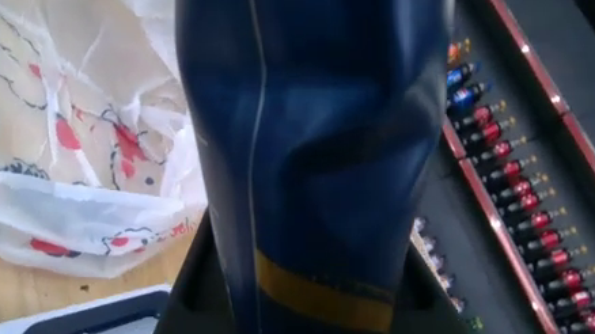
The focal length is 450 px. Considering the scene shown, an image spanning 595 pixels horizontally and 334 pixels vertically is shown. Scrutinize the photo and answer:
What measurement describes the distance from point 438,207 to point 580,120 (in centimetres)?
62.2

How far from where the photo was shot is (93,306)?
0.598 ft

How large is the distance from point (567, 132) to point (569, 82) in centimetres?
23.1

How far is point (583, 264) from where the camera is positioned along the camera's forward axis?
1.720 m

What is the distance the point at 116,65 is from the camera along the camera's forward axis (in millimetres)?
414

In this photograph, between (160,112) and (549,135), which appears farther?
(549,135)

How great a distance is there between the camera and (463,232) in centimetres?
187.9

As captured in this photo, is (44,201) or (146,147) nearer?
(44,201)

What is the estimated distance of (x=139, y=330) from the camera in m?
0.200

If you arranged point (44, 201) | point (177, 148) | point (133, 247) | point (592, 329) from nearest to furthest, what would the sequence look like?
1. point (44, 201)
2. point (133, 247)
3. point (177, 148)
4. point (592, 329)

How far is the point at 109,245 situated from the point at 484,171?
181.2 centimetres

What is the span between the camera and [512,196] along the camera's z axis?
71.48 inches

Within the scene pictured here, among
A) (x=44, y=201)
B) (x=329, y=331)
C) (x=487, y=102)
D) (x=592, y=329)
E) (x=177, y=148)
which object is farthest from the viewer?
(x=487, y=102)

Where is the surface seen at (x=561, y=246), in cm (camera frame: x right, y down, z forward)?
(99.4, 30.4, 174.3)

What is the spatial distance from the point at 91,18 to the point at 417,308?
1.363 feet

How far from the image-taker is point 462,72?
77.56 inches

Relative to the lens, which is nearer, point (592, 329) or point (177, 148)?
point (177, 148)

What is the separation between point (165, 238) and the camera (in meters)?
0.311

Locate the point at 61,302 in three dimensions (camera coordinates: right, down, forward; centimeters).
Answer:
(-13.6, 7.8, 24.0)

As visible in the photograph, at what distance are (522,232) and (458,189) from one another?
286mm

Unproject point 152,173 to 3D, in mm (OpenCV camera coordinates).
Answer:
(-132, 6, 392)

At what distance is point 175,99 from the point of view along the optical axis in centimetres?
45.1
